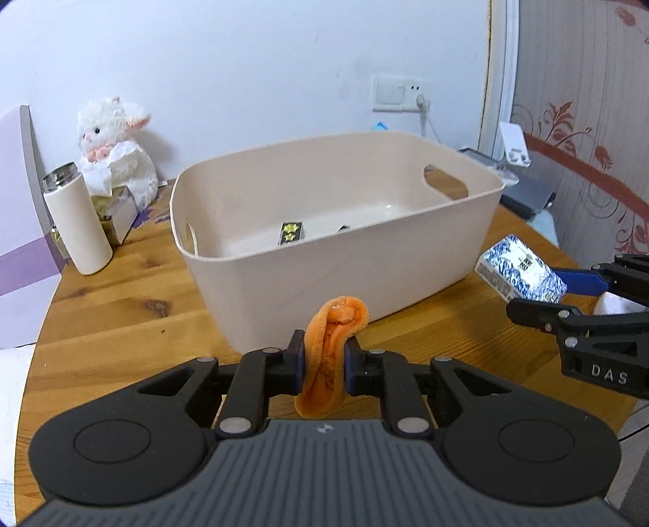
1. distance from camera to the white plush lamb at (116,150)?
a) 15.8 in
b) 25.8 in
a
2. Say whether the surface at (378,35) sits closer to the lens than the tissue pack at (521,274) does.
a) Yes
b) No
b
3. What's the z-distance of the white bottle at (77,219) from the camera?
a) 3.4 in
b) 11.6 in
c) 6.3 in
b
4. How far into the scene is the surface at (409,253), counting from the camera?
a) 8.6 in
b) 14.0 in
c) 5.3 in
a
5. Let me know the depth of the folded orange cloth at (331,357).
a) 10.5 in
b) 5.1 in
b
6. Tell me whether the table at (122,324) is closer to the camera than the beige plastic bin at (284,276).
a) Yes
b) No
b
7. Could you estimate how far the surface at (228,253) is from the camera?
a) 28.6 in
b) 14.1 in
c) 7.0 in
b
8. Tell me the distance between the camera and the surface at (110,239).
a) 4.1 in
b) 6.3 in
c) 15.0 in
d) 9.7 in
c
